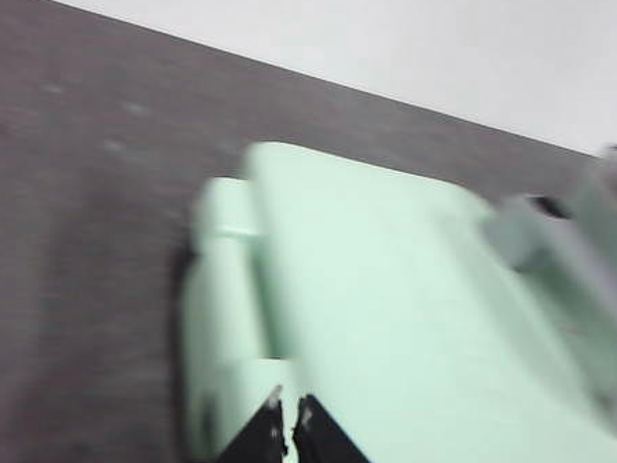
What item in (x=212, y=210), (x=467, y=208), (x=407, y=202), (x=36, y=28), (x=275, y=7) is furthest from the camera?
(x=275, y=7)

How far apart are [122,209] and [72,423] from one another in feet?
0.556

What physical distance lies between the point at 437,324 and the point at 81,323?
17.6 cm

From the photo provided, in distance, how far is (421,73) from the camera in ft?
2.558

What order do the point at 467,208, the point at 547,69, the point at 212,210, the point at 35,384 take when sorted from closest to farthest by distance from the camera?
the point at 35,384 < the point at 212,210 < the point at 467,208 < the point at 547,69

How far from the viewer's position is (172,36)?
685mm

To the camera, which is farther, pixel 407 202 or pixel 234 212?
pixel 407 202

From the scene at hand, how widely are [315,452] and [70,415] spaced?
20.9 centimetres

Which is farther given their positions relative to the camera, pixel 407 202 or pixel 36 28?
pixel 36 28

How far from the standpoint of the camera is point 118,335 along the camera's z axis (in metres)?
0.315

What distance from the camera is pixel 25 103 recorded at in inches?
18.07

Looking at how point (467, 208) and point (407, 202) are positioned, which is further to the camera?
point (467, 208)

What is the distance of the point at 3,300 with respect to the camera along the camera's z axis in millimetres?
305

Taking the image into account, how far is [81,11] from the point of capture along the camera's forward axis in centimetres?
64.4

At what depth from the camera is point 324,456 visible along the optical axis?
9.2 cm

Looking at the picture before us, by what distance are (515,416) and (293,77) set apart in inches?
21.64

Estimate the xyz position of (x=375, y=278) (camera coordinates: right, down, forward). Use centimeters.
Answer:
(3.1, 2.1, 28.6)

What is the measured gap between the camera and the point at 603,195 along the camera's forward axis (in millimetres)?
346

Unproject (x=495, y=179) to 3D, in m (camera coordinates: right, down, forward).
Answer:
(0.206, -0.057, 0.700)

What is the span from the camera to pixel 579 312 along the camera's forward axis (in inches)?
11.51

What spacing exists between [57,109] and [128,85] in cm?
9.0

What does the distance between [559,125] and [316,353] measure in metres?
0.752

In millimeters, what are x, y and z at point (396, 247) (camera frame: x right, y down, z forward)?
(44, 8, 315)
